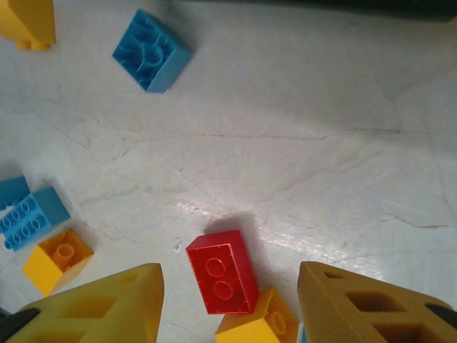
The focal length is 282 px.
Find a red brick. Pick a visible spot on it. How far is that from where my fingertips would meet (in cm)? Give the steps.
Where the fingertips would meet: at (229, 278), depth ~ 9.3 cm
Red brick: at (221, 271), depth ~ 17.4 cm
Forward = object depth - fingertip depth = 17.4 - 9.3 = 8.1 cm
Right of the fingertips ~ -0.4 cm
Down from the fingertips ~ 2.7 cm
Straight-line distance = sqrt(forward**2 + right**2 + down**2) = sqrt(8.1**2 + (-0.4)**2 + 2.7**2) = 8.5 cm
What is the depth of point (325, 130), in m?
0.154
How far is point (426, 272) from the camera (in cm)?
15.3
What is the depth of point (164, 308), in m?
0.228
